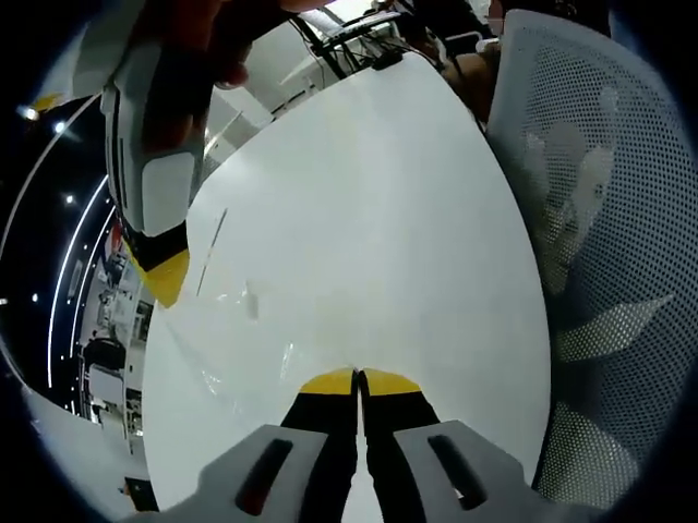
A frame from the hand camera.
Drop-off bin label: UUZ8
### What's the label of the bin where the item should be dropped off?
The drop-off bin label is UUZ8.

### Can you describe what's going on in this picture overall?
A wide, fisheye view looks over a mostly bare white surface, with yellow-tipped gripper fingers at the bottom edge. A hand and another yellow-tipped device are at the upper left, and a mesh-sided basket stands on the right. Behind them is an indoor room with bright strip lights against a dark ceiling.

### Which of these two is further from the camera: the surface at (454, 238), the point at (414, 196)? Answer in a sentence.
The point at (414, 196) is further.

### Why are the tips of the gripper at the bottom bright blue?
They're yellow, not blue.

### What distance is the surface at (402, 284) from the camera at? No need to be exact. Tell me briefly.
20 centimeters, roughly.

### depth from camera for the surface at (494, 282)
No need to be exact. Tell me briefly.
Somewhere near 16 centimeters.

### Does the surface at (437, 338) appear closer to the camera than the surface at (292, 250) in this picture?
yep

